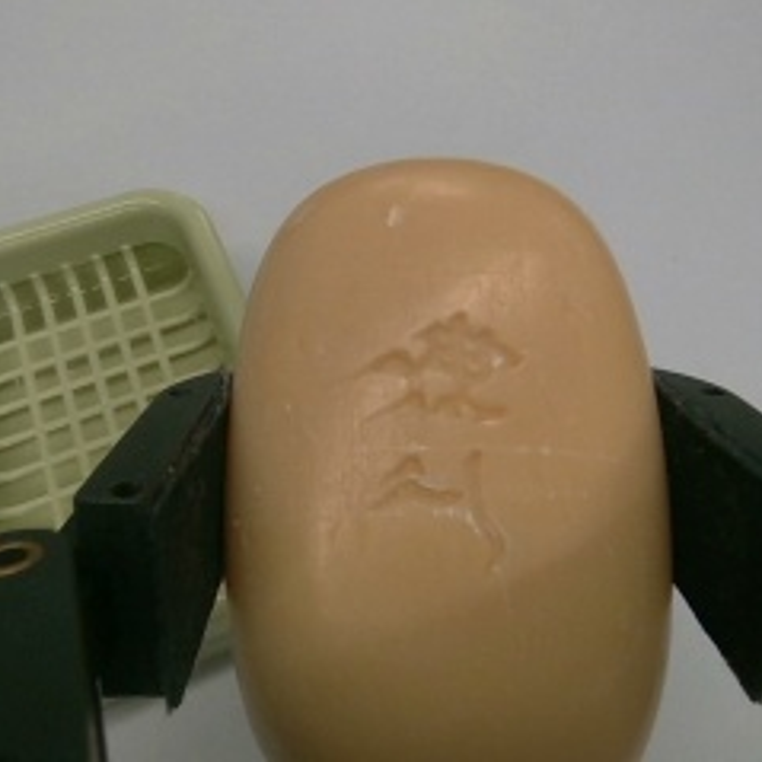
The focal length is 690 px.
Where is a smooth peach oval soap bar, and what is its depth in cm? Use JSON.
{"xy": [447, 546], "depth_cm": 7.2}
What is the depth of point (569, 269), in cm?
8.4
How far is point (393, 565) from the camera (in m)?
0.072
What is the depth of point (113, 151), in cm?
25.0
